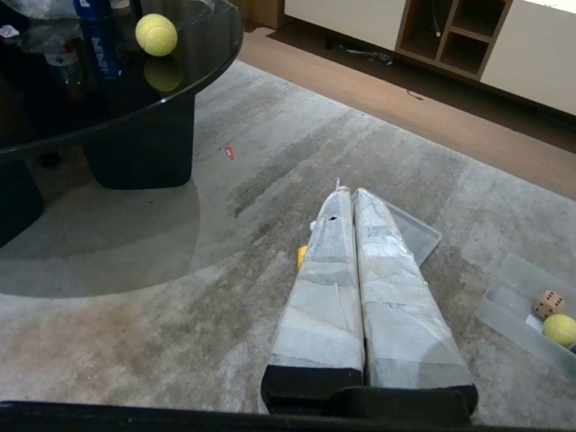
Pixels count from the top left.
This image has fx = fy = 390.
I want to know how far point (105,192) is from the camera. around 41.6 inches
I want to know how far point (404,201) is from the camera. around 43.1 inches
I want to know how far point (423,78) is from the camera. around 66.6 inches
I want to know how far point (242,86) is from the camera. around 59.9 inches
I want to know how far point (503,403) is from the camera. around 27.6 inches
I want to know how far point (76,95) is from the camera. around 22.9 inches
